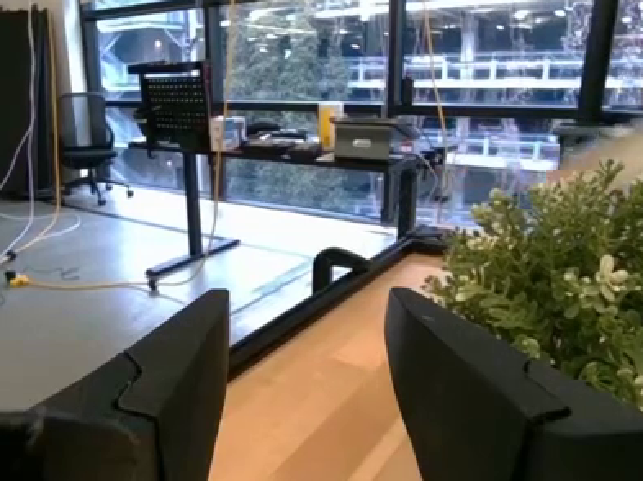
- how far left or right do the fingers have to go to be in line with the plant seen at (616, 280)
A. right 14.4 centimetres
B. left 14.4 centimetres
- A
- Give me the depth of the plant seen at (616, 280).
A. 22.9 centimetres
B. 44.9 centimetres
- A
